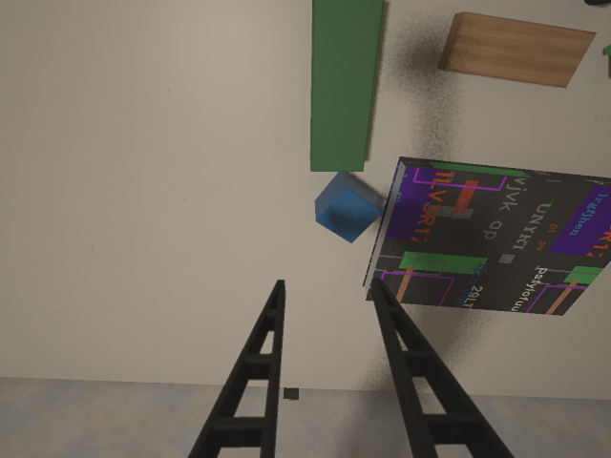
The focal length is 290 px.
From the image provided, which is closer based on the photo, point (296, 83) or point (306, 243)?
point (296, 83)

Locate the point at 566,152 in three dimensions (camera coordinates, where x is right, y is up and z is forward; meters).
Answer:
(0.245, 0.072, 0.271)

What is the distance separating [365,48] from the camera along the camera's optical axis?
193mm

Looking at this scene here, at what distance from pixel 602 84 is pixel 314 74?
0.244 metres

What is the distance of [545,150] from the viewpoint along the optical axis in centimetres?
27.0

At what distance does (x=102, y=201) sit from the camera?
0.303 m

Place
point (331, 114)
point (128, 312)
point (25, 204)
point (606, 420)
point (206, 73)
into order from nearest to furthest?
1. point (331, 114)
2. point (206, 73)
3. point (25, 204)
4. point (128, 312)
5. point (606, 420)

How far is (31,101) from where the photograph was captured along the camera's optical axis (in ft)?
0.820

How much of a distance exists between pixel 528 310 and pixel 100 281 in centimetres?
53.4

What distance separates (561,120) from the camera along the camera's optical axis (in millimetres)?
256

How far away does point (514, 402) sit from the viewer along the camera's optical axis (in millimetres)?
505

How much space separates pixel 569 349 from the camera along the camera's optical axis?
43.6 centimetres

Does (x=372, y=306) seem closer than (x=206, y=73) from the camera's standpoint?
No

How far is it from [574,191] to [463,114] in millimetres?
128

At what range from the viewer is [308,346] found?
436 millimetres

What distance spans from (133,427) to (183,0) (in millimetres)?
550

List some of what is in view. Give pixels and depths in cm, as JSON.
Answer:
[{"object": "book", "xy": [491, 237], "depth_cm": 29.5}, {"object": "block", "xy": [347, 207], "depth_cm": 25.6}]

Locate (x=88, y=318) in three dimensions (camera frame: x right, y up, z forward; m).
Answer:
(-0.304, -0.125, 0.404)
